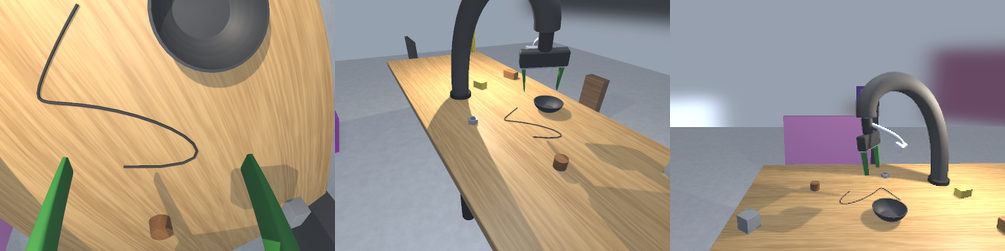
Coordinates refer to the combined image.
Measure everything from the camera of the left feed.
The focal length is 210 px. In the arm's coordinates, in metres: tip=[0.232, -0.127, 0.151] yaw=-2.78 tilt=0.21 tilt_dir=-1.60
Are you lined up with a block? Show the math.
Block: pixel (296, 211)
Where the gripper would land: (141, 90)
Gap right in the image ≈ 0.318 m
Gap up in the image ≈ -0.248 m
Image right, in the arm's axes = (cos(yaw), sin(yaw)) = (cos(-2.78), sin(-2.78)) = (-0.935, -0.354)
Image up, in the arm's axes = (-sin(yaw), cos(yaw)) = (0.354, -0.935)
Move = gap right × image right + gap up × image up = 0.318 × (-0.935, -0.354) + (-0.248) × (0.354, -0.935) = (-0.385, 0.119) m
Goal = tip + move = (0.232, -0.127) + (-0.385, 0.119) = (-0.153, -0.008) m
Length of the move = √((-0.385)² + 0.119²) = 0.403 m
Lined up (within 0.02 m)? 0.403 ≥ 0.02, so no
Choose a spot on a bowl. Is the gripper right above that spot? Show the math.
Bowl: pixel (209, 30)
Where the gripper would land: (141, 90)
Gap right in the image ≈ 0.070 m
Gap up in the image ≈ 0.066 m
Image right, in the arm's axes = (cos(yaw), sin(yaw)) = (cos(-2.78), sin(-2.78)) = (-0.935, -0.354)
Image up, in the arm's axes = (-sin(yaw), cos(yaw)) = (0.354, -0.935)
Move = gap right × image right + gap up × image up = 0.070 × (-0.935, -0.354) + 0.066 × (0.354, -0.935) = (-0.042, -0.086) m
Goal = tip + move = (0.232, -0.127) + (-0.042, -0.086) = (0.190, -0.213) m
Length of the move = √((-0.042)² + (-0.086)²) = 0.096 m
Lined up (within 0.02 m)? 0.096 ≥ 0.02, so no
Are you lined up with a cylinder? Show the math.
Cylinder: pixel (160, 227)
Where the gripper would land: (141, 90)
Gap right in the image ≈ 0.027 m
Gap up in the image ≈ -0.216 m
Image right, in the arm's axes = (cos(yaw), sin(yaw)) = (cos(-2.78), sin(-2.78)) = (-0.935, -0.354)
Image up, in the arm's axes = (-sin(yaw), cos(yaw)) = (0.354, -0.935)
Move = gap right × image right + gap up × image up = 0.027 × (-0.935, -0.354) + (-0.216) × (0.354, -0.935) = (-0.102, 0.192) m
Goal = tip + move = (0.232, -0.127) + (-0.102, 0.192) = (0.130, 0.065) m
Length of the move = √((-0.102)² + 0.192²) = 0.217 m
Lined up (within 0.02 m)? 0.217 ≥ 0.02, so no
